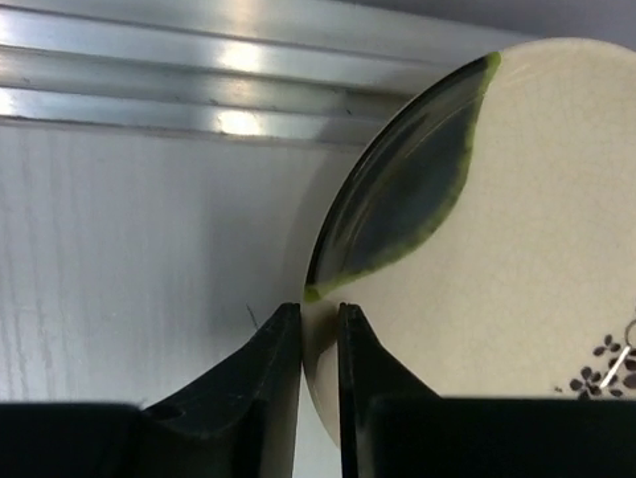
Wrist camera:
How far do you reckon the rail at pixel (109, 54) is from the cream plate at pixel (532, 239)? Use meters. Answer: Best guess: 0.132 meters.
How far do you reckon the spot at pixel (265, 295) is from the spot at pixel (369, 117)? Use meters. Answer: Best guess: 0.059 meters.
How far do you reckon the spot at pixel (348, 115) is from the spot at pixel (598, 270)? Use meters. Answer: Best guess: 0.102 meters.
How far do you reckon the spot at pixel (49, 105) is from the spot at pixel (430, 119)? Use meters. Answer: Best guess: 0.095 meters.
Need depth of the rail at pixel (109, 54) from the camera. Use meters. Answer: I'd say 0.128 meters.
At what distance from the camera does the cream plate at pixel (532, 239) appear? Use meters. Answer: It's 0.162 meters away.
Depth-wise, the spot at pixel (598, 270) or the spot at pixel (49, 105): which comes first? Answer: The spot at pixel (49, 105) is closer.
